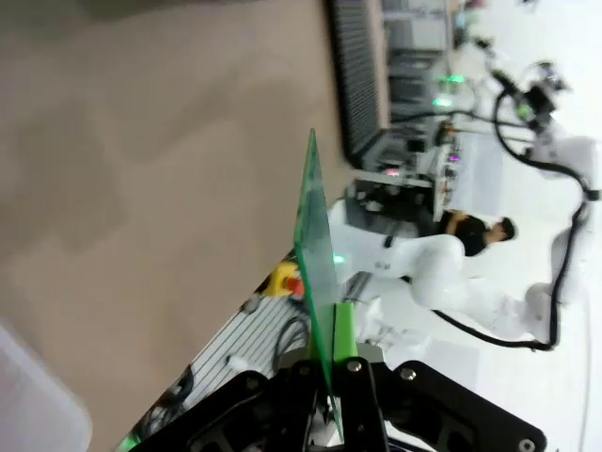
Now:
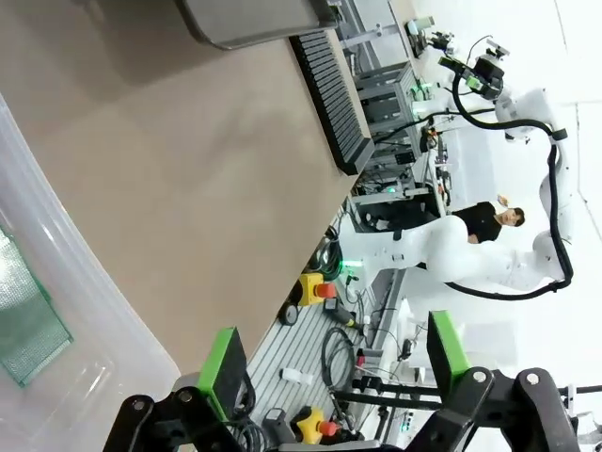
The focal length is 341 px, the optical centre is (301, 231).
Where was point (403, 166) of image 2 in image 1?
[411, 153]
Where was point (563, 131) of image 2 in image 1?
[599, 192]
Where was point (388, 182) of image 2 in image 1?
[391, 164]
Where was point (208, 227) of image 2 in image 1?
[162, 217]
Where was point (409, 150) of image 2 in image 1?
[422, 139]
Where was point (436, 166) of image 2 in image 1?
[445, 164]
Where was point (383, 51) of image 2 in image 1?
[421, 33]
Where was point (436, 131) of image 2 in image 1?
[454, 128]
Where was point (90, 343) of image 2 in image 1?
[1, 348]
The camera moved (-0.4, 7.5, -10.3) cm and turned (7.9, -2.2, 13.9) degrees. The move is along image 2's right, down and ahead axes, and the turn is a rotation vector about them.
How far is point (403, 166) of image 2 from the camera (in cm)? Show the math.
In image 1: (411, 153)
Lens distortion: too large to triangulate
Depth: about 271.9 cm
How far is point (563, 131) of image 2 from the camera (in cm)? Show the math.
In image 1: (599, 192)
Lens distortion: too large to triangulate
Depth: about 65.6 cm
